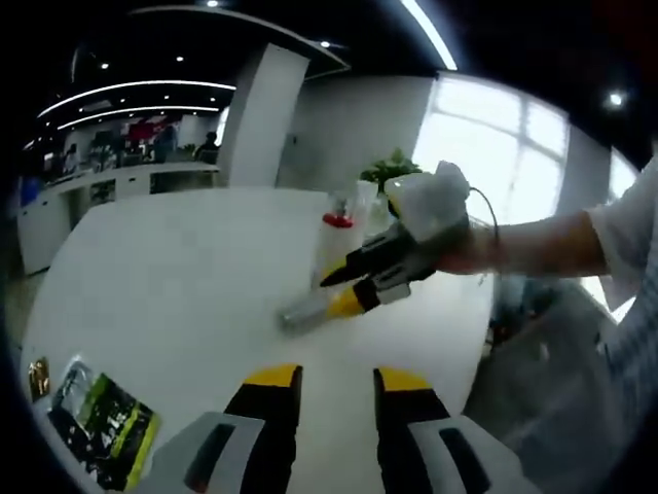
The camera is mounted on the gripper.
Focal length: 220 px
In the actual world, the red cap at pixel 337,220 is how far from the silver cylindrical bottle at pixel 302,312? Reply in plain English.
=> roughly 0.133 m
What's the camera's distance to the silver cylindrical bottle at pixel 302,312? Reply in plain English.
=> 0.268 m or so.
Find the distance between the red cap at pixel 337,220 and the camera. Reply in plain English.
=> I'd say 0.299 m.
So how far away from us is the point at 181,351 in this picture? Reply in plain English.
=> Maybe 0.183 m.
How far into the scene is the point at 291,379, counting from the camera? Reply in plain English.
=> Its depth is about 0.094 m.
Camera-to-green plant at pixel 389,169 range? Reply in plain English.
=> About 1.008 m from the camera.
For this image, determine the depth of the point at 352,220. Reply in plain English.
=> Approximately 0.311 m.
